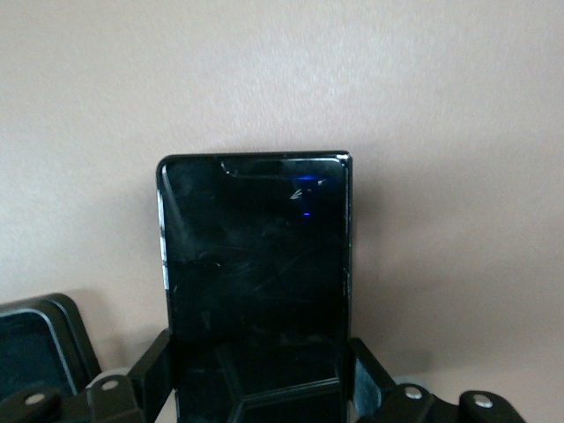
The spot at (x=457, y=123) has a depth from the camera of 12.3 cm.
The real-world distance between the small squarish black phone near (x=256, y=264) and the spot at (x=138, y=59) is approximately 8.8 cm.
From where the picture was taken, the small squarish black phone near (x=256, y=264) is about 12.3 cm away.
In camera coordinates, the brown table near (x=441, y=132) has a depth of 12.5 cm.
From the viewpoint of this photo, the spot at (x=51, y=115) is 13.4 cm away.
